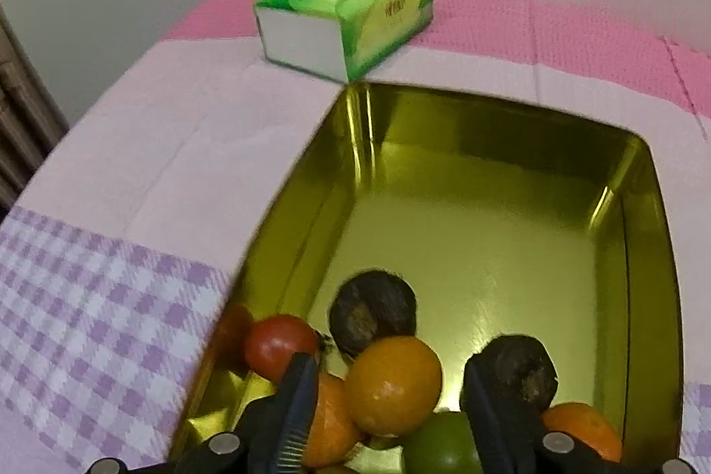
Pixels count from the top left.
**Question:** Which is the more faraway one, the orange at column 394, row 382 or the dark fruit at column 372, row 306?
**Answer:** dark fruit

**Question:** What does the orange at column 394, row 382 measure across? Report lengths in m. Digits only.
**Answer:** 0.034

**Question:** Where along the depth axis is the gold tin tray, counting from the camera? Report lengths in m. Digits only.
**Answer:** 0.225

